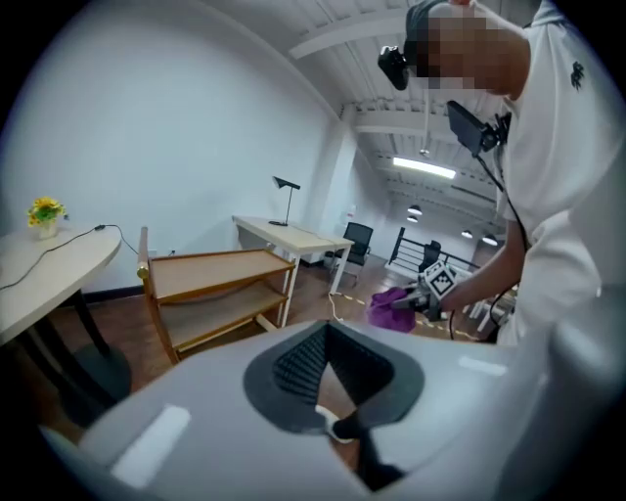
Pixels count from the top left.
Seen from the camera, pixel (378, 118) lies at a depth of 1.71m.
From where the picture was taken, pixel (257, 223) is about 1.20m away.
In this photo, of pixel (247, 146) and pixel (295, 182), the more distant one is pixel (295, 182).
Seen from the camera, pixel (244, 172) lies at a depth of 1.21m.
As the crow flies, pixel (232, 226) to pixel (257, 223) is 0.35m.
